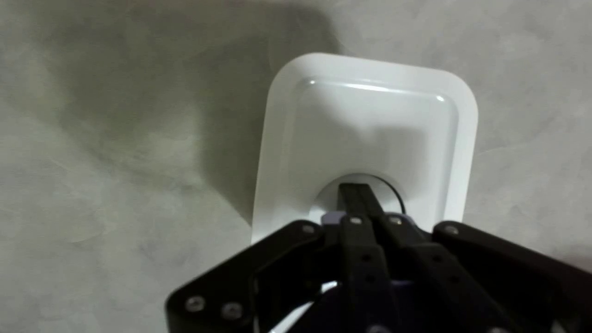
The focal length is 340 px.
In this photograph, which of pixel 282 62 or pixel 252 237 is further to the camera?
pixel 282 62

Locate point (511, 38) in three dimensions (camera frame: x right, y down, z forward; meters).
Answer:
(0.207, -0.125, 0.328)

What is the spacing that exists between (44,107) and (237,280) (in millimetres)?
312

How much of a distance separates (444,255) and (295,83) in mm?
96

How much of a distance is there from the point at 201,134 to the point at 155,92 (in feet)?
0.183

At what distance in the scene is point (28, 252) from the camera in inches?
12.77

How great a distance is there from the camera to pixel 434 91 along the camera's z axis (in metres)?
0.160

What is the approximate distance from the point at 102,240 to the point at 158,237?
53 mm

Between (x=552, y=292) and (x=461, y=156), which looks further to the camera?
(x=461, y=156)

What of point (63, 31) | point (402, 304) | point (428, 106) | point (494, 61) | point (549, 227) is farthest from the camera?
point (549, 227)

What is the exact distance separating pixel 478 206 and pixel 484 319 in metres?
0.316

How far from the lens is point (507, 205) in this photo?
353 mm

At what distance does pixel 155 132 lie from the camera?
1.042 ft

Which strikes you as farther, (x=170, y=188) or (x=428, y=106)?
(x=170, y=188)

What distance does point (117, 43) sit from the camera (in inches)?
11.92

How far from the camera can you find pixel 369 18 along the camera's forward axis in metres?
0.315

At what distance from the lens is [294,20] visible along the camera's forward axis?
0.311 metres

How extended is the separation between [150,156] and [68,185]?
8.1cm

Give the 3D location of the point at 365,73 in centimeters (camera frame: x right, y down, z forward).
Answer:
(3.1, -4.4, 15.6)

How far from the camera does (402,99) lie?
0.160 meters

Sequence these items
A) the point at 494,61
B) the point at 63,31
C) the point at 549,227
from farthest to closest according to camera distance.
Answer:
the point at 549,227 → the point at 494,61 → the point at 63,31

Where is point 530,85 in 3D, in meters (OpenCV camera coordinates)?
(0.232, -0.082, 0.337)

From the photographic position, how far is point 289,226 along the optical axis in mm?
123
